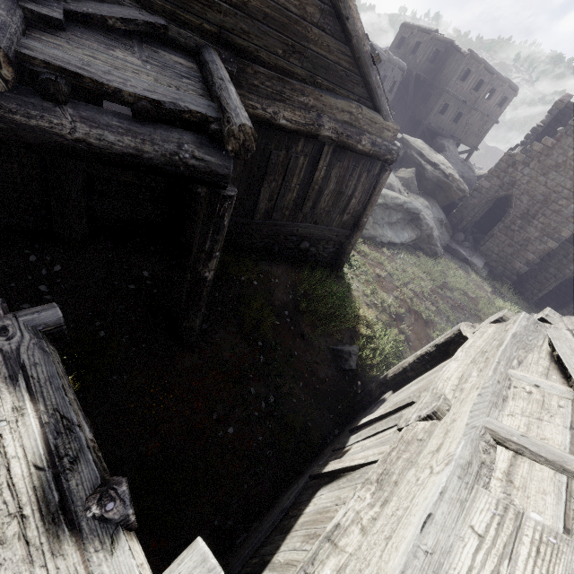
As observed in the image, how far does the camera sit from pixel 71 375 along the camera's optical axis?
4.48 meters

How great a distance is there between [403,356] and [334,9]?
8.33 metres

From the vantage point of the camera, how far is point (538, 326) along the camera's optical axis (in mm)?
3484

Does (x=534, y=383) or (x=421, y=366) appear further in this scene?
(x=421, y=366)

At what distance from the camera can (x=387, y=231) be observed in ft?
47.3

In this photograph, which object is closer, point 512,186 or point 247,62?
point 247,62

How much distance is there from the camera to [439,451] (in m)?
1.96

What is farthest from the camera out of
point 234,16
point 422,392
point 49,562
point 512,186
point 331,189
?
point 512,186

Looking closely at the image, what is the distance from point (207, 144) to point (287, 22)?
9.72ft

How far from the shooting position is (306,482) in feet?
13.3

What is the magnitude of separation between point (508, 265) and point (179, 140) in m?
23.0

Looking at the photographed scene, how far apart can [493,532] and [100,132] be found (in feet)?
14.4

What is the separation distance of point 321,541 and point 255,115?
19.8 feet

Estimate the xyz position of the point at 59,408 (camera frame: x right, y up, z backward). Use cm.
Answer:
(-119, -64, -151)

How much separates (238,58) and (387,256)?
10.1m

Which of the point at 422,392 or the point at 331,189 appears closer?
the point at 422,392

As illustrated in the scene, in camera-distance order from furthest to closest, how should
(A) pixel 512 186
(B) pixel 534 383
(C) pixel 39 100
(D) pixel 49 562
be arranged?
(A) pixel 512 186
(C) pixel 39 100
(B) pixel 534 383
(D) pixel 49 562

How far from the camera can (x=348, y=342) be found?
7.84 m

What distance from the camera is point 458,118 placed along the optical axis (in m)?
28.4

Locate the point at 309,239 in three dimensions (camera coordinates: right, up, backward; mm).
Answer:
(652, 1368, -8180)

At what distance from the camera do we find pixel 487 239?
1981 centimetres

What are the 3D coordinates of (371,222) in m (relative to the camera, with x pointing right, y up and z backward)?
(4.09, 3.09, -13.85)

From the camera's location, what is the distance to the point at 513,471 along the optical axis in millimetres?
1804
